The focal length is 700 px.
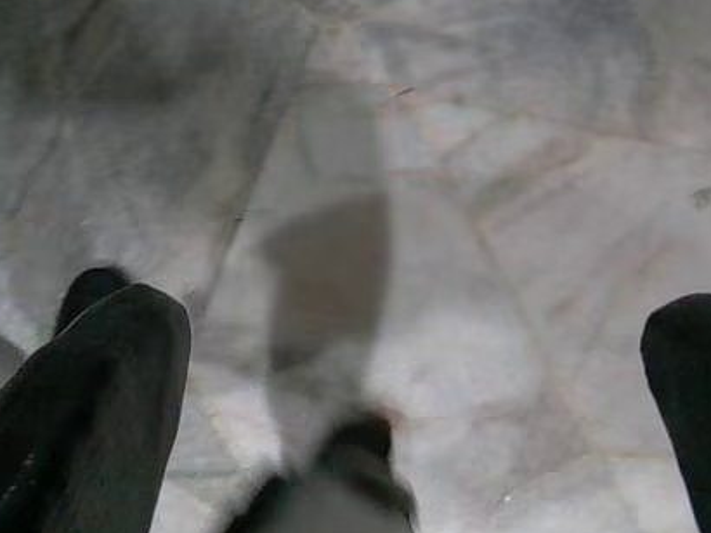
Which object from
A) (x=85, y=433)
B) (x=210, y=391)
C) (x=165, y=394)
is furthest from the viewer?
(x=210, y=391)

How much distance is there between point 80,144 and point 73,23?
0.377 feet

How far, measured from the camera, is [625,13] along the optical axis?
0.668m

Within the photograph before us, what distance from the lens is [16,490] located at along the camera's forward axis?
0.058 meters

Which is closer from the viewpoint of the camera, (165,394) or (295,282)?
(165,394)

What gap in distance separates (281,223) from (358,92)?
5.56 inches

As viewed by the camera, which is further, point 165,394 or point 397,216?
point 397,216

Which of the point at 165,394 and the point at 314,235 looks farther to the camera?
the point at 314,235

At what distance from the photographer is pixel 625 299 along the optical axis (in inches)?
25.69

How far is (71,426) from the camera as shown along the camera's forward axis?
6.6 centimetres

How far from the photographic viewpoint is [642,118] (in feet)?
2.174

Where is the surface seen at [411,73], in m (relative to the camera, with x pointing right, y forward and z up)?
(0.052, 0.659, 0.180)

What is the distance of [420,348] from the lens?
0.644m

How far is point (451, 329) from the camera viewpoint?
64.6 cm

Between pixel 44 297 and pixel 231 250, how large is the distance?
175mm

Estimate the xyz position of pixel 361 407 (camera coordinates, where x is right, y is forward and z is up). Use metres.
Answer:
(0.005, 0.640, -0.129)

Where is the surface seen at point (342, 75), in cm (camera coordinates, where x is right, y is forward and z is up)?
(-1.3, 65.6, 17.8)

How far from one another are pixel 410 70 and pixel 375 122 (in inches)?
2.35

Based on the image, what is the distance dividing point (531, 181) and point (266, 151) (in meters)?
0.249

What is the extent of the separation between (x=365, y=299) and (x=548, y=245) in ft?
0.587

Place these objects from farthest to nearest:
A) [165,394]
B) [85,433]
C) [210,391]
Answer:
[210,391] → [165,394] → [85,433]

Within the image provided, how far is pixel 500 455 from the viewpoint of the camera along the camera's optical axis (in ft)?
2.101

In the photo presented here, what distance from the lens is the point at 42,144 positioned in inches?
25.42
